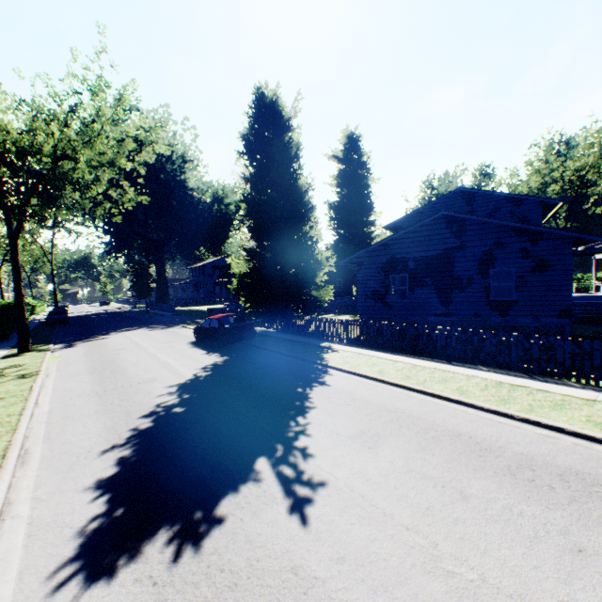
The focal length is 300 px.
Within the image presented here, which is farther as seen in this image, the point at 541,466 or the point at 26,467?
the point at 26,467

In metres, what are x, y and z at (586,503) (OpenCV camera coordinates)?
(3.98, 2.83, 4.20)

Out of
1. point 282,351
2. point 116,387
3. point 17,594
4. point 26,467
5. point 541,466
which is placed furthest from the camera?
point 282,351

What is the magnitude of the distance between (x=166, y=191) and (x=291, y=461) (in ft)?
145

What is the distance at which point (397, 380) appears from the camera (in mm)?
9359

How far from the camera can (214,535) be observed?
3.98 m

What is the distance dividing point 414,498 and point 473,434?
2548 mm

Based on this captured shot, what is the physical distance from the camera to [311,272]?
62.2 ft

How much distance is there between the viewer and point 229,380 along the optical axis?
10.6m

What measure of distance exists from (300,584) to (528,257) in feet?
53.3

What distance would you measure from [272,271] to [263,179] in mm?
5735

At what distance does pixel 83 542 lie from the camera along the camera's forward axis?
4000 millimetres

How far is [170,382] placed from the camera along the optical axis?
1070 centimetres

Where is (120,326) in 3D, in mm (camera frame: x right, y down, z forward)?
(-17261, 2479, 28844)

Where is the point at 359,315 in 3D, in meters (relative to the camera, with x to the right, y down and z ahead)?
(3.72, 0.92, 19.03)

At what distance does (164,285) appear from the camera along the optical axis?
170ft

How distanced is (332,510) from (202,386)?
22.6 feet

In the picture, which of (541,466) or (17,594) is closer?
(17,594)

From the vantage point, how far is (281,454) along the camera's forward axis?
5785mm

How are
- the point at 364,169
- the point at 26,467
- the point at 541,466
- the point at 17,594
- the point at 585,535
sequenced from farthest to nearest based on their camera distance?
1. the point at 364,169
2. the point at 26,467
3. the point at 541,466
4. the point at 585,535
5. the point at 17,594

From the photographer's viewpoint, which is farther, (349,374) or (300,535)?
(349,374)

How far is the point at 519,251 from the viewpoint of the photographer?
47.3ft

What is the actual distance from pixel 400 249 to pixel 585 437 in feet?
42.2
